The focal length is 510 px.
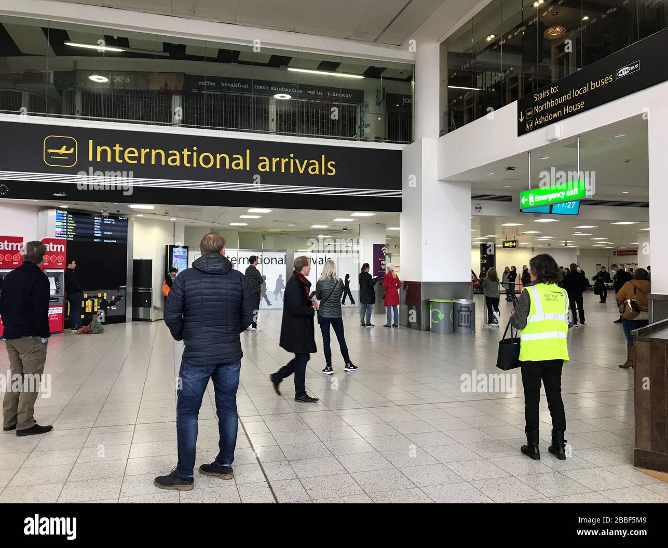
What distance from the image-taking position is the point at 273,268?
18.8 meters

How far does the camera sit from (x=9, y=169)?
10.4m

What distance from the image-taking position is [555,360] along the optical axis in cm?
387

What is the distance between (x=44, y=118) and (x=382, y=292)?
427 inches

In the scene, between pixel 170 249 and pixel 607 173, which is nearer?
pixel 607 173

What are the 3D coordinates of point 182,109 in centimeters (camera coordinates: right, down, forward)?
(-346, -375, 1169)

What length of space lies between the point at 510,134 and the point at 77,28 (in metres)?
9.60

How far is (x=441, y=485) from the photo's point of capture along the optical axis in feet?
11.1

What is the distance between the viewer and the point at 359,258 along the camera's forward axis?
57.2 feet

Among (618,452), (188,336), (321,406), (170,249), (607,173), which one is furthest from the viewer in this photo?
(170,249)

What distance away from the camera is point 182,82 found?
11.7 meters

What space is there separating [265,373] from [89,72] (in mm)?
8283

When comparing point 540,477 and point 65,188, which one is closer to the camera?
point 540,477

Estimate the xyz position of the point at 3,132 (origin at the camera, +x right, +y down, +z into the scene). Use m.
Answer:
(-6.71, -2.88, 10.41)

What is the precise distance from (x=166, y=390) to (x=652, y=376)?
501 centimetres

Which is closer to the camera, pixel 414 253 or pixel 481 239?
pixel 414 253

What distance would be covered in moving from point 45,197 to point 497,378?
9.59m

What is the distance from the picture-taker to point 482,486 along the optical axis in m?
3.38

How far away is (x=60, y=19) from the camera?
1116cm

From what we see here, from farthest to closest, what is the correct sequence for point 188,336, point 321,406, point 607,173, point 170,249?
point 170,249, point 607,173, point 321,406, point 188,336

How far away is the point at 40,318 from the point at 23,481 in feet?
4.98

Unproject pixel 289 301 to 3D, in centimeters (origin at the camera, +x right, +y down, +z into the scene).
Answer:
(-49, 30, 558)
